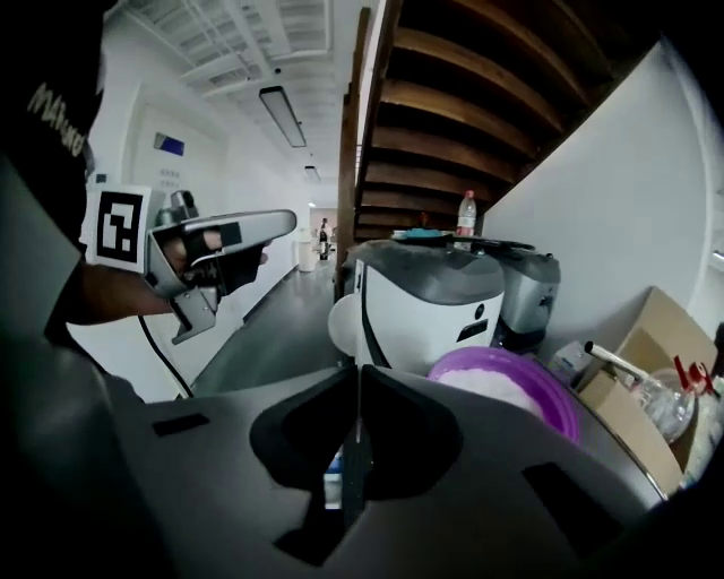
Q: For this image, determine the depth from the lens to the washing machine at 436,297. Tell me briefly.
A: Around 0.410 m.
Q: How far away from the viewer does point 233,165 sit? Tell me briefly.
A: 1.439 m.
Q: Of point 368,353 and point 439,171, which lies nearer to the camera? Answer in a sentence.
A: The nearer one is point 368,353.
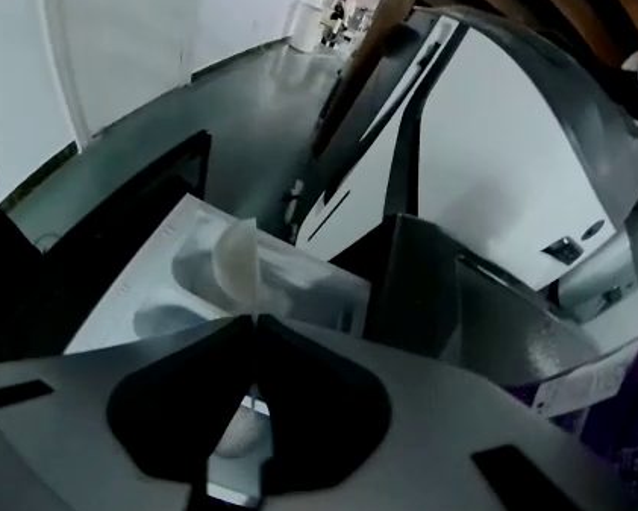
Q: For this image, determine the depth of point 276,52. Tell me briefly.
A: Around 2.317 m.
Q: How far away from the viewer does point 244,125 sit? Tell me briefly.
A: 1.323 m.
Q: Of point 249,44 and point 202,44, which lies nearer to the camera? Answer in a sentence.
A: The nearer one is point 202,44.
